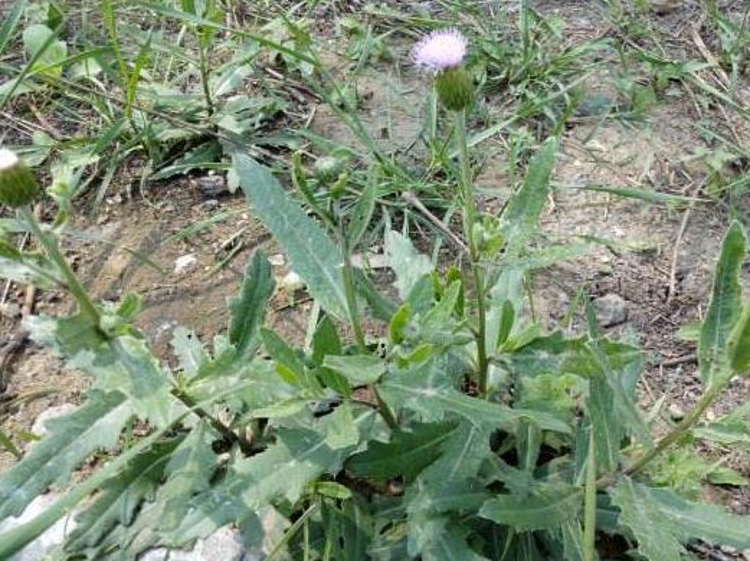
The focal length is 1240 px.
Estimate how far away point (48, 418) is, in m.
0.599
